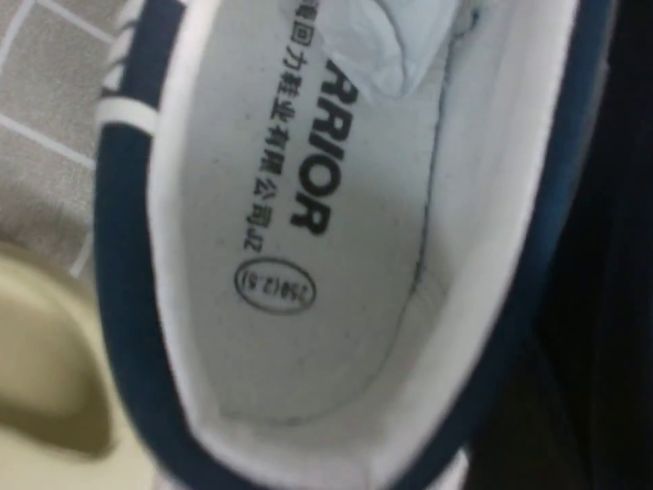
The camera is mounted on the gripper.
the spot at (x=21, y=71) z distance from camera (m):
0.21
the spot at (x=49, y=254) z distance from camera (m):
0.21
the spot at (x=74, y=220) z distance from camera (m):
0.21
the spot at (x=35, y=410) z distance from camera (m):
0.18
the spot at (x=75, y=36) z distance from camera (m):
0.21
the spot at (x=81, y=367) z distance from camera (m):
0.18
